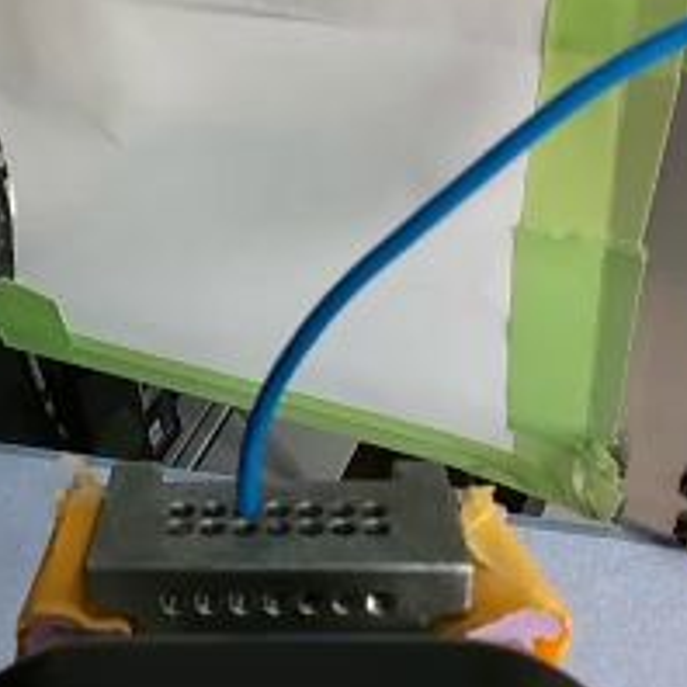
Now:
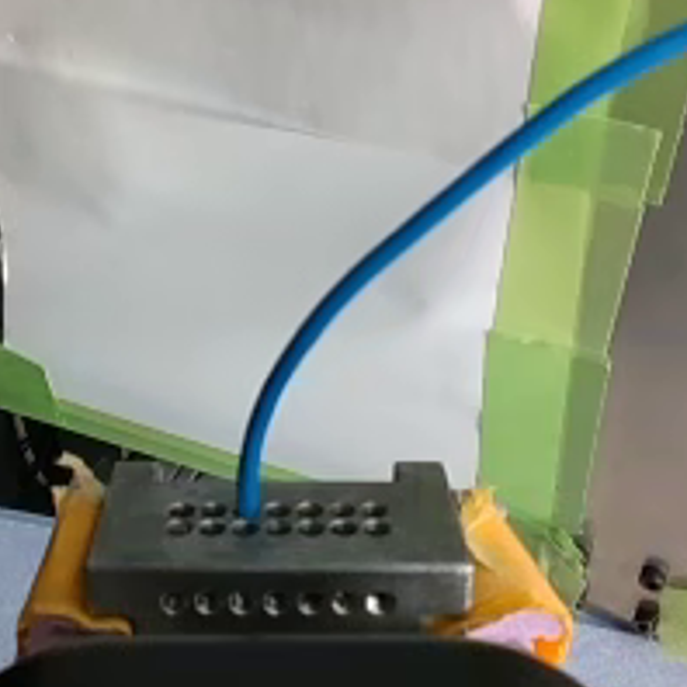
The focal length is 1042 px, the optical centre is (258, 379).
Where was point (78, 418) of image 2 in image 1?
[93, 354]
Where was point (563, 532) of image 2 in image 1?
[598, 443]
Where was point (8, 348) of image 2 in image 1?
[19, 284]
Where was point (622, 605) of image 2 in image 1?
[661, 518]
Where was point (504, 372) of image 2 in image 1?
[534, 273]
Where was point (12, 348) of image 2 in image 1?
[23, 284]
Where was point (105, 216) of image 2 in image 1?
[112, 134]
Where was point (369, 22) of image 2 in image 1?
out of view
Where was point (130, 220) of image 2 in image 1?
[137, 136]
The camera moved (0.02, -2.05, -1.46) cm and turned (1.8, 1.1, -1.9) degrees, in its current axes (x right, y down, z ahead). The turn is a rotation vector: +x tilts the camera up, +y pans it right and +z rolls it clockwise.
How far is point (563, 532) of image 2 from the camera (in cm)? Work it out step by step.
Match in image 1: (598, 443)
Lens distortion: small
Without the rotation = (598, 443) rotated by (-1.8, -1.1, 1.9) degrees = (574, 486)
Shift in y = 486 - 532 = -46 px
Pixels from centre = 486 - 379 = 107 px
Depth = (focal length * move down - pixels from centre * move ahead) / shift = (1042 * (-2.05) - 107 * (-1.46)) / (-46) = (-2136.1 - (-156.22)) / (-46) = -1979.88 / (-46) = 43.0 cm
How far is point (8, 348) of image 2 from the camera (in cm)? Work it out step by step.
Match in image 1: (19, 284)
Lens distortion: small
Without the rotation = (19, 284) rotated by (-1.8, -1.1, 1.9) degrees = (1, 308)
Shift in y = 308 - 348 = -40 px
Pixels from centre = 308 - 379 = -71 px
Depth = (focal length * move down - pixels from centre * move ahead) / shift = (1042 * (-2.05) - (-71) * (-1.46)) / (-40) = (-2136.1 - 103.66) / (-40) = -2239.76 / (-40) = 56.0 cm
